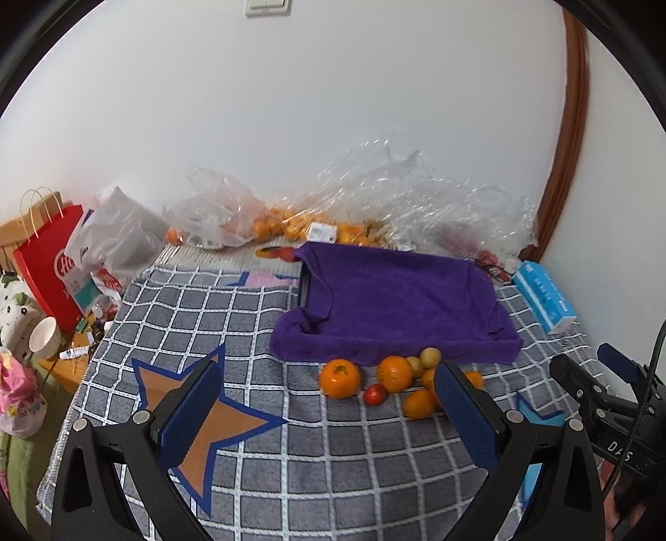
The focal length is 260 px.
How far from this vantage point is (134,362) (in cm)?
23.9

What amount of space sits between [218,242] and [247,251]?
0.190 ft

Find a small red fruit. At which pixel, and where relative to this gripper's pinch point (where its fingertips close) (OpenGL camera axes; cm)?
[374,393], offset (4.8, -7.4, -11.9)

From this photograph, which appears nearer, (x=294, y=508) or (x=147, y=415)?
(x=147, y=415)

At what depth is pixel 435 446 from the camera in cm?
21.6

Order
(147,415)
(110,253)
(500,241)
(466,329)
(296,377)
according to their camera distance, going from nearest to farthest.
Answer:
1. (147,415)
2. (296,377)
3. (466,329)
4. (110,253)
5. (500,241)

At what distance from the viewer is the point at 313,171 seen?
1.619 feet

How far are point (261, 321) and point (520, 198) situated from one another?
711 mm

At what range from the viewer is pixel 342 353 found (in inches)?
11.19

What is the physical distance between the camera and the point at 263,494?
0.166 m

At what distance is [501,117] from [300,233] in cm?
55.6

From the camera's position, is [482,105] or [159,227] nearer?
[482,105]

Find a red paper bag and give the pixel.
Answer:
[50,266]

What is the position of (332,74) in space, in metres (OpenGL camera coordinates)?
(0.007, 0.410, -0.362)

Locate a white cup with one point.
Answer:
[43, 343]

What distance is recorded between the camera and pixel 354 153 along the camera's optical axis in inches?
15.88

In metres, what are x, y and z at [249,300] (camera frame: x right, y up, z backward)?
(-0.112, -0.016, -0.354)

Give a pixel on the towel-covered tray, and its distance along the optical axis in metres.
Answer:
[396,303], 0.380 metres

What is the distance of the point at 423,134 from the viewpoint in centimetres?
44.4

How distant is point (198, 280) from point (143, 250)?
23.2cm

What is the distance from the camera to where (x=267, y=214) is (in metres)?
0.495
